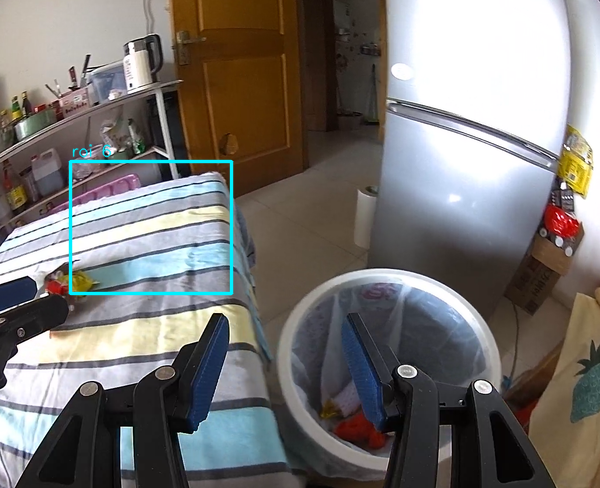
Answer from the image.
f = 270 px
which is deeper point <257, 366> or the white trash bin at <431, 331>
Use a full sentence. Of point <257, 366> and the white trash bin at <431, 331>, the one with the larger depth is the white trash bin at <431, 331>.
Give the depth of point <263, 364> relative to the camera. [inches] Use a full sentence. The depth of point <263, 364> is 8.3 in.
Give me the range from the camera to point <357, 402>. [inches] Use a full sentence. Seen from the camera, point <357, 402> lies at a depth of 13.0 in.
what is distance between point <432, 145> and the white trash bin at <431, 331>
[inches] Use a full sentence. Point <432, 145> and the white trash bin at <431, 331> sit about 18.4 in from each other.
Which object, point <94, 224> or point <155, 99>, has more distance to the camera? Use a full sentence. Of point <94, 224> and point <155, 99>, the more remote from the camera is point <155, 99>.
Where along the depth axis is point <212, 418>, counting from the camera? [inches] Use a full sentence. Looking through the camera, point <212, 418> is about 6.0 in away.
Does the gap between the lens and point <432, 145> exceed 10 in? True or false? True
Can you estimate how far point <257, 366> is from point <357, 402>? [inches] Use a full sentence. A straight line from point <357, 402> to point <257, 366> would be 8.6 in long.
